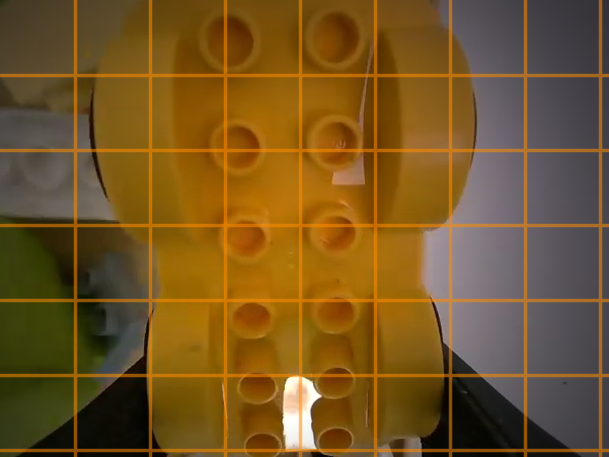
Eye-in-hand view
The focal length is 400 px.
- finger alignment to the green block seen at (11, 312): 7.2 cm left; 0.9 cm up
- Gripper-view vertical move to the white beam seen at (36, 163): up
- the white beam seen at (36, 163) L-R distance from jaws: 7.6 cm left
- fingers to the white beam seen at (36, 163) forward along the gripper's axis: 4.2 cm
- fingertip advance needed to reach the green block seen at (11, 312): 0.9 cm
